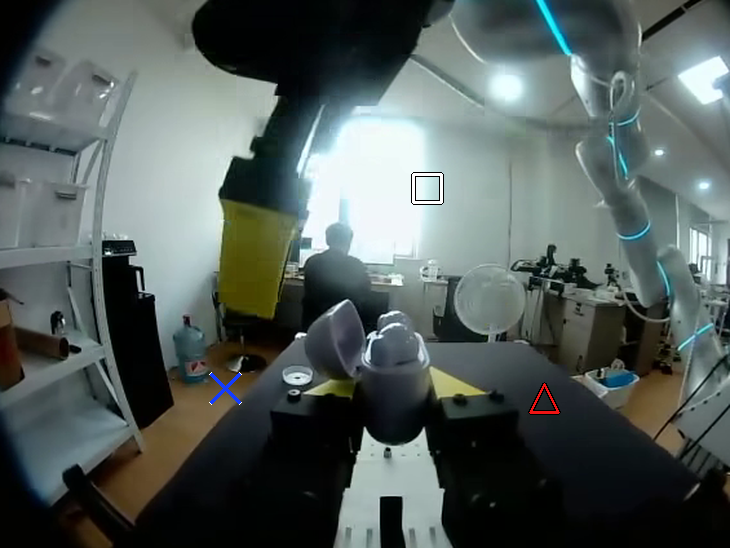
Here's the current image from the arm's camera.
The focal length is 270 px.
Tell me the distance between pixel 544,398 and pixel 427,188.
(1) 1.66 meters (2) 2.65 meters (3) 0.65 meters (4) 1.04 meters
2
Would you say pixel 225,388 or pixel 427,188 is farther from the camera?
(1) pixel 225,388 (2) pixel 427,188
2
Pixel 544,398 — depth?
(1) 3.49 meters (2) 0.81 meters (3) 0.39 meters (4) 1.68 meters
3
